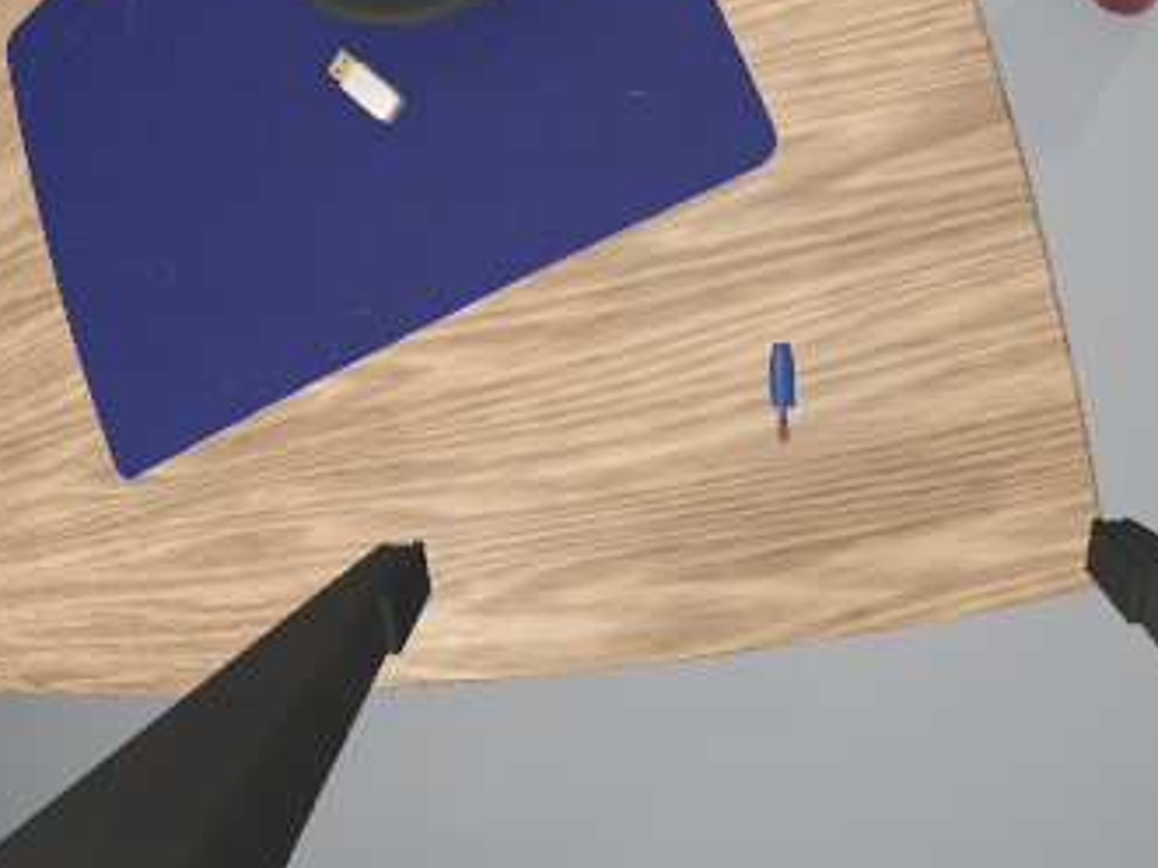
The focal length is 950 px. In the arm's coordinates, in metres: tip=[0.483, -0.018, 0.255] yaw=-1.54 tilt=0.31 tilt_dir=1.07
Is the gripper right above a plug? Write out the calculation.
Plug: at (781, 383)
Where the gripper would land: (878, 372)
Error right in the picture ~ -0.036 m
Error up in the picture ~ -0.003 m
Picture right, in the arm's axes = (cos(yaw), sin(yaw)) = (cos(-1.54), sin(-1.54)) = (0.031, -1.000)
Picture up, in the arm's axes = (-sin(yaw), cos(yaw)) = (1.000, 0.031)
Move = error right * picture right + error up * picture up = -0.036 * (0.031, -1.000) + (-0.003) * (1.000, 0.031) = (-0.004, 0.036) m
Target = tip + move = (0.483, -0.018) + (-0.004, 0.036) = (0.479, 0.018) m
Distance to move = sqrt((-0.004)**2 + 0.036**2) = 0.036 m
Lined up (within 0.02 m)? 0.036 >= 0.02, so no
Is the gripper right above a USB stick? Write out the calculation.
USB stick: at (365, 85)
Where the gripper would land: (878, 372)
Error right in the picture ~ -0.216 m
Error up in the picture ~ 0.126 m
Picture right, in the arm's axes = (cos(yaw), sin(yaw)) = (cos(-1.54), sin(-1.54)) = (0.031, -1.000)
Picture up, in the arm's axes = (-sin(yaw), cos(yaw)) = (1.000, 0.031)
Move = error right * picture right + error up * picture up = -0.216 * (0.031, -1.000) + 0.126 * (1.000, 0.031) = (0.119, 0.220) m
Target = tip + move = (0.483, -0.018) + (0.119, 0.220) = (0.602, 0.202) m
Distance to move = sqrt(0.119**2 + 0.220**2) = 0.250 m
Lined up (within 0.02 m)? 0.250 >= 0.02, so no
